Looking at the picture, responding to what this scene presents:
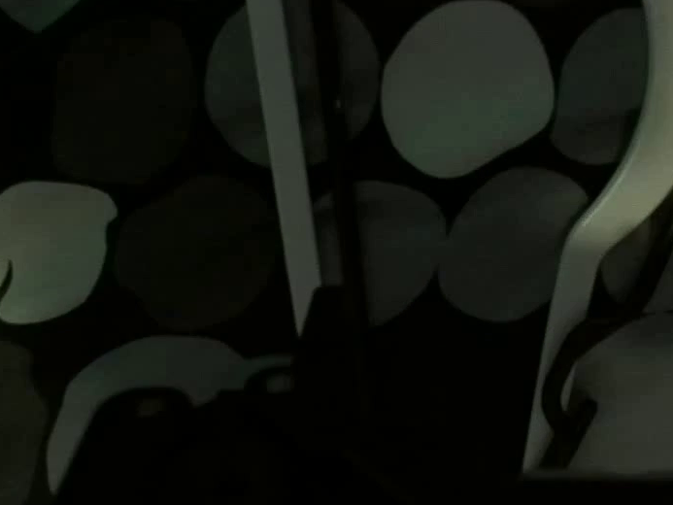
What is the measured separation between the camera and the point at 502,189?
238 mm

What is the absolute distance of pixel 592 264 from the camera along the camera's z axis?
238 mm

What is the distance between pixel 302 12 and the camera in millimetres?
225

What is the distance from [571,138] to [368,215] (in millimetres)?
74

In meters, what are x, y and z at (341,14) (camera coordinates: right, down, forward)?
(0.002, -0.076, 0.226)

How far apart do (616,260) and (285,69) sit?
0.129 meters

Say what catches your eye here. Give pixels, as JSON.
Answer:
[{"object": "white hanger", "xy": [666, 77]}]

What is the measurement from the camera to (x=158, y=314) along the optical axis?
0.255 metres

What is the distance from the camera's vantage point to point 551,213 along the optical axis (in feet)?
0.790

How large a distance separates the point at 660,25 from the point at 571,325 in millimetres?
104

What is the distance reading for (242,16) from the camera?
0.227 meters

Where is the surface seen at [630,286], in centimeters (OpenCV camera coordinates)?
(10.3, 1.2, 24.1)

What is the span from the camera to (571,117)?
0.762 ft

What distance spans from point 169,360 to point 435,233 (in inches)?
4.08

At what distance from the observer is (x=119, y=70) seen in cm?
23.8
